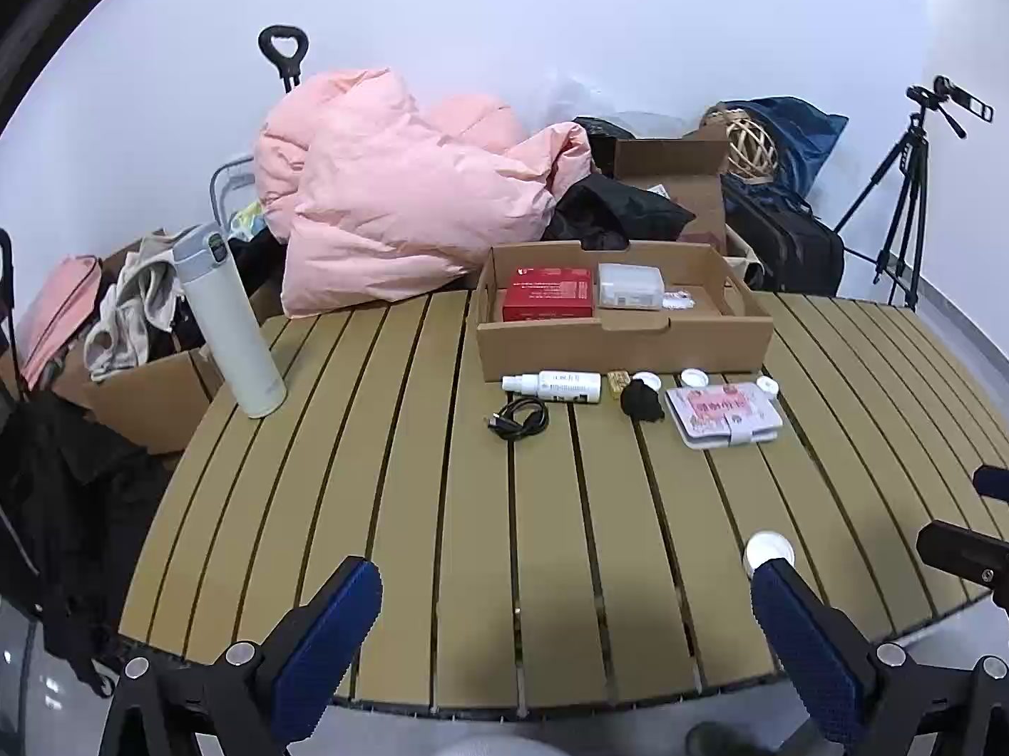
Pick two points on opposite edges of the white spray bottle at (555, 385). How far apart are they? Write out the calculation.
Actual size: about 9.6 cm
Edges: (500, 383), (601, 388)
Size in pixels = sqrt((601 - 500)^2 + (388 - 383)^2) = 101 px
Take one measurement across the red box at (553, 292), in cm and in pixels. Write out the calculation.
Actual size: about 10.4 cm
Edges: (504, 295), (593, 290)
Size in pixels = sqrt((593 - 504)^2 + (295 - 290)^2) = 89 px
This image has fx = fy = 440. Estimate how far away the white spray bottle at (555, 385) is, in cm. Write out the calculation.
Distance = focal length * actual size / size in pixels = 440 * 9.6 / 101 = 41.8 cm
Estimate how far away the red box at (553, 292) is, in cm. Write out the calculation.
Distance = focal length * actual size / size in pixels = 440 * 10.4 / 89 = 51.4 cm
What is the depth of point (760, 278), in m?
0.627
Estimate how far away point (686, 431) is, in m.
0.389
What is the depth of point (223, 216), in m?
0.792
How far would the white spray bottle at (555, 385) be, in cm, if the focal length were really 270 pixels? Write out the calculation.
Distance = focal length * actual size / size in pixels = 270 * 9.6 / 101 = 25.7 cm
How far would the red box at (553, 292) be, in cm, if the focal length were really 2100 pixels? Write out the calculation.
Distance = focal length * actual size / size in pixels = 2100 * 10.4 / 89 = 245.4 cm
